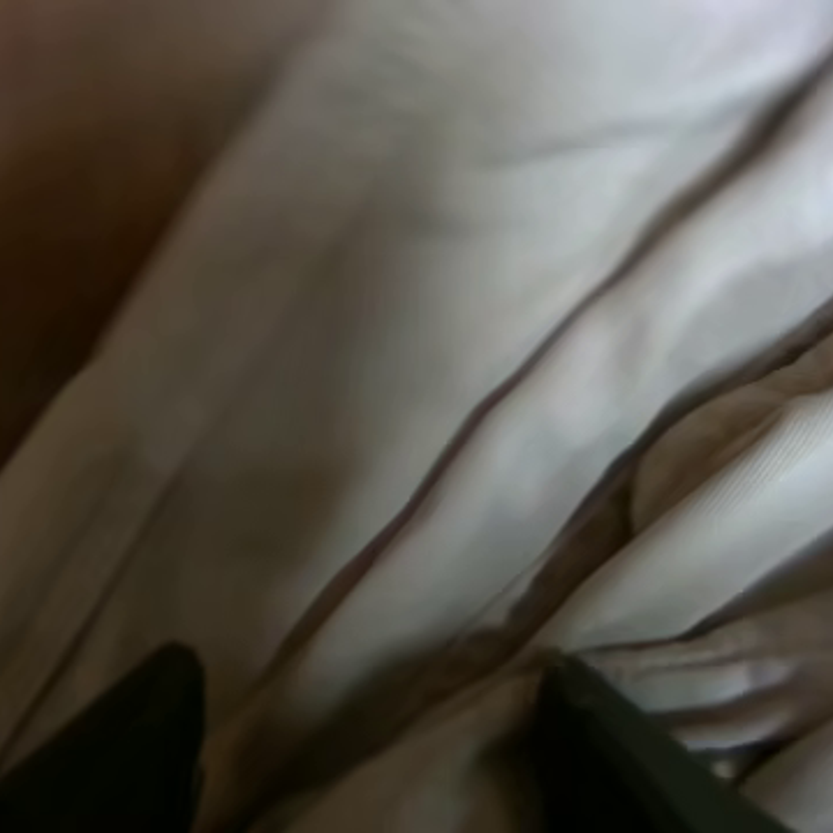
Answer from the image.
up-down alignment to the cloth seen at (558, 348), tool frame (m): up 0.037
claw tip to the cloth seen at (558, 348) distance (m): 0.050
